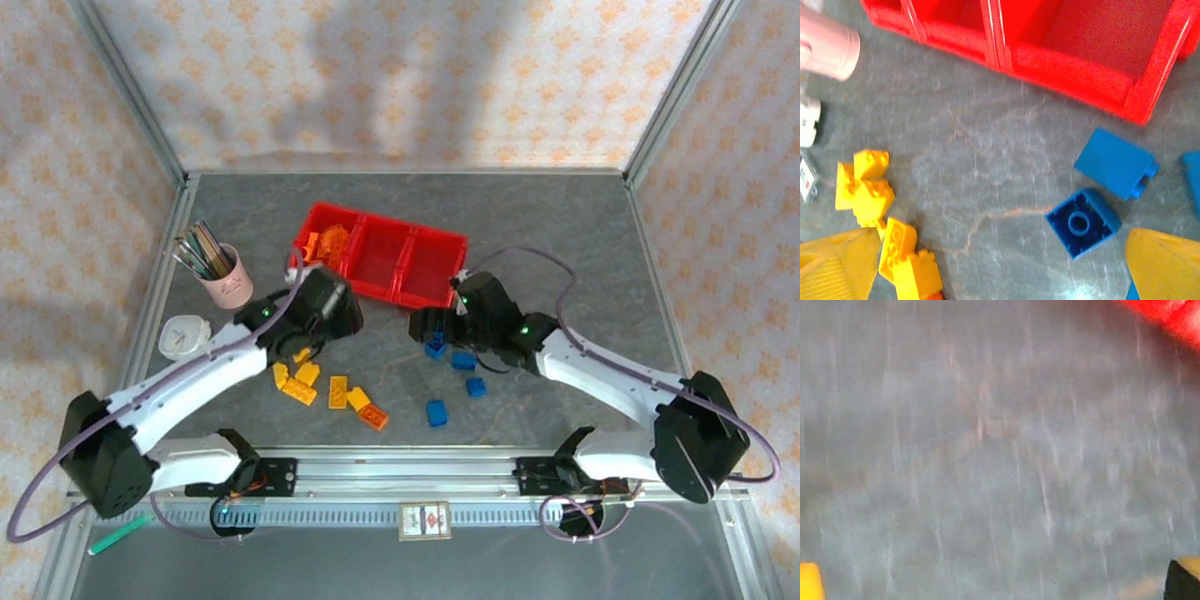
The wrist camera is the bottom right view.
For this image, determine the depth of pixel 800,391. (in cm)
21.4 centimetres
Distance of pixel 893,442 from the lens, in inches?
8.9 inches
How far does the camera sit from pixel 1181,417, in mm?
270 millimetres
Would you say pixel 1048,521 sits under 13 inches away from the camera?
Yes
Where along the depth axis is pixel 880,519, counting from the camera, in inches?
8.9 inches
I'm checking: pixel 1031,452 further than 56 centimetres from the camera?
No
